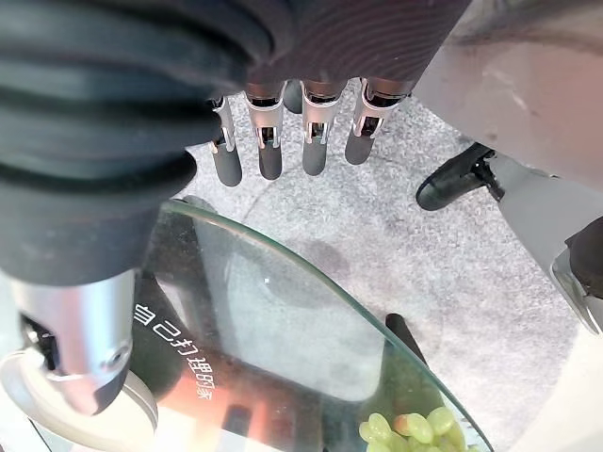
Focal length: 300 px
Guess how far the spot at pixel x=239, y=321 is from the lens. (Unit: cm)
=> It's 28.6 centimetres away.
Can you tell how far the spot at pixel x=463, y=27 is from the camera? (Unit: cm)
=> Its depth is about 10.4 centimetres.
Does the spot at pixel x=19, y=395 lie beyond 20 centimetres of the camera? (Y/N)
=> Y.
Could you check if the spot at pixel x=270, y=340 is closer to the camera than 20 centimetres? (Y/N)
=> N.
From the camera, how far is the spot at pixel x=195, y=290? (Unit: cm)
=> About 26.9 centimetres from the camera.
